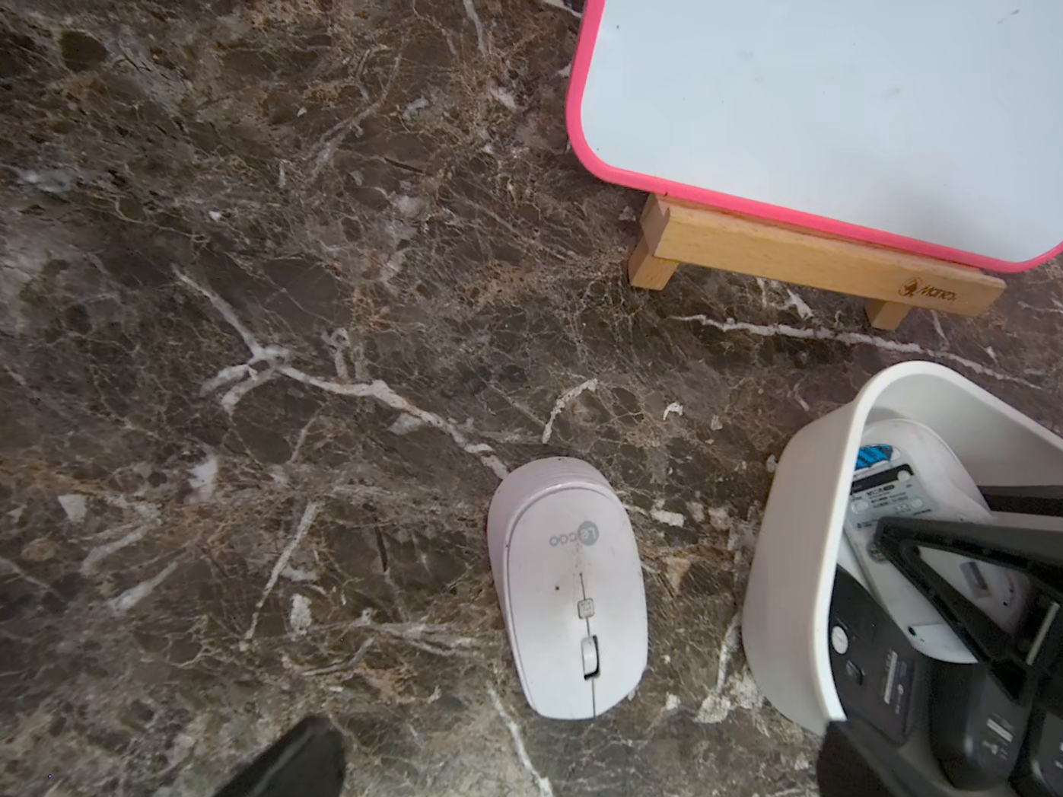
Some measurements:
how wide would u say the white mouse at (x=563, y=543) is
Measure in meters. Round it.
0.06 m.
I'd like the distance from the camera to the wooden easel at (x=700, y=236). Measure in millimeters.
210 mm.
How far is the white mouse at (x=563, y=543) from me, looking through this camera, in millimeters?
195 mm.
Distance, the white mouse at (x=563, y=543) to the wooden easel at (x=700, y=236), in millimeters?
130 mm.
